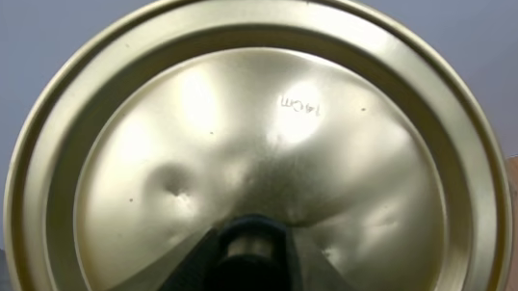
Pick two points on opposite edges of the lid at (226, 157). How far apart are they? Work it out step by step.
Actual size ~ 18.3 cm
Edges: (19, 138), (506, 184)
Apparent size = sqrt((506 - 19)**2 + (184 - 138)**2) = 489 px
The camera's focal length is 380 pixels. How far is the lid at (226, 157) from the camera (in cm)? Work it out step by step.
Distance from the camera = focal length * actual size / apparent size = 380 * 18.3 / 489 = 14.2 cm
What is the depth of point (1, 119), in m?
0.316
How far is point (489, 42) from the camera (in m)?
0.361
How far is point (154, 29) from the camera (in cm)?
13.9
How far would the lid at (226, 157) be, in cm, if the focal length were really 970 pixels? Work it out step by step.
Distance from the camera = focal length * actual size / apparent size = 970 * 18.3 / 489 = 36.3 cm
